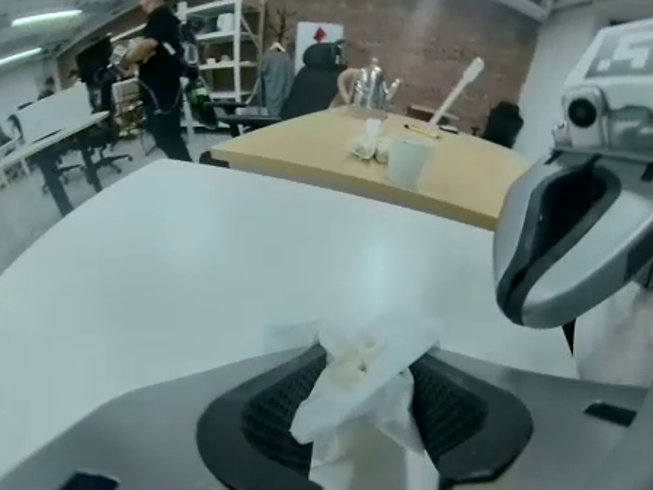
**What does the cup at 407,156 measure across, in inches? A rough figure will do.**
2

